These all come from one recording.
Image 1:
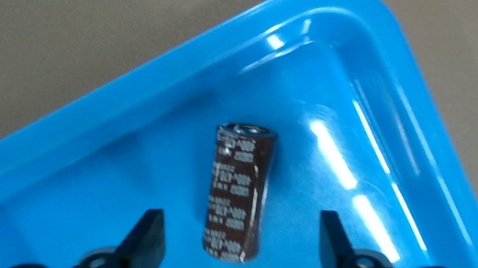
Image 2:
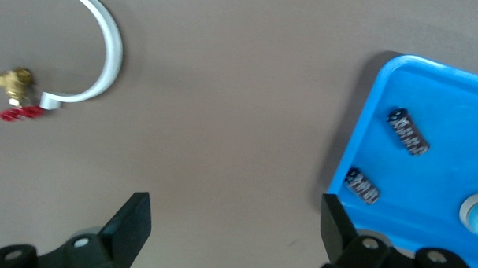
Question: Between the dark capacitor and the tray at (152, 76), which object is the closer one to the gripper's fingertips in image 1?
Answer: The dark capacitor.

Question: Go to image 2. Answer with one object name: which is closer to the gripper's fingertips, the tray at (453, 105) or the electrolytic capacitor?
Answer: The electrolytic capacitor.

